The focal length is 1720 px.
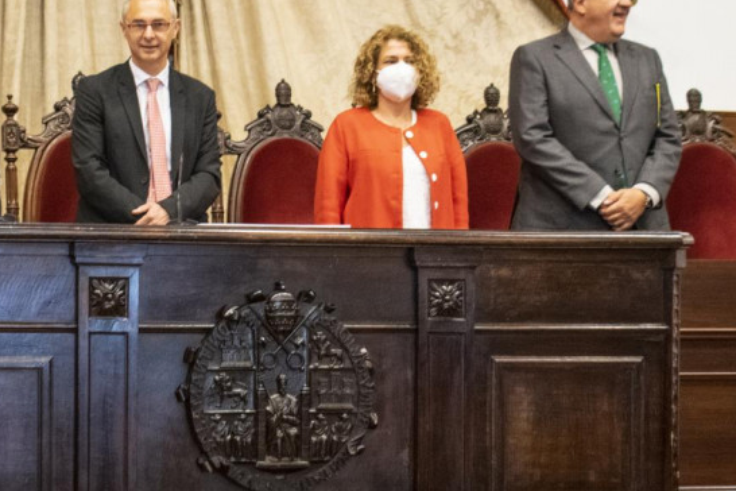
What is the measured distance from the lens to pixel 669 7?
6518mm

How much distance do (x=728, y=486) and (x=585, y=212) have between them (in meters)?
0.78

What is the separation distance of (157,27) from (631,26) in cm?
263

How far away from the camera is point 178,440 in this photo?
368 cm

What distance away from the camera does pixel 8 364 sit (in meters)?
3.59

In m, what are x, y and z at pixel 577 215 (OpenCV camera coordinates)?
(0.55, -0.08, 4.52)

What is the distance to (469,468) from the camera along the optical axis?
3.83m

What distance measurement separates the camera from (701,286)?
452 cm

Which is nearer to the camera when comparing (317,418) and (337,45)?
(317,418)

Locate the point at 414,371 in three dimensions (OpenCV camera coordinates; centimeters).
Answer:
(10, 28, 383)

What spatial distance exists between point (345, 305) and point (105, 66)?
2447 millimetres

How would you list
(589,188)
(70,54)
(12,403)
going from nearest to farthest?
(12,403)
(589,188)
(70,54)

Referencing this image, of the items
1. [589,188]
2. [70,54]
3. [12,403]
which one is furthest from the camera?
[70,54]

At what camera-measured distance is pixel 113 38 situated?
234 inches

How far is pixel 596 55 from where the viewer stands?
4.68 metres

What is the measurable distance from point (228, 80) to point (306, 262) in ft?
7.69

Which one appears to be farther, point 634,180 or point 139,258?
point 634,180

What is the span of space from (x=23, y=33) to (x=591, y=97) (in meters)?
2.19

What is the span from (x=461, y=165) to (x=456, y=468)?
0.96 m

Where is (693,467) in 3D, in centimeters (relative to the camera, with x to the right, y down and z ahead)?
(83, 56, 444)

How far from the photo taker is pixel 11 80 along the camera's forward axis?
5767 mm

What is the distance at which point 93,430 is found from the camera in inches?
142

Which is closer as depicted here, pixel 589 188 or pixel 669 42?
pixel 589 188
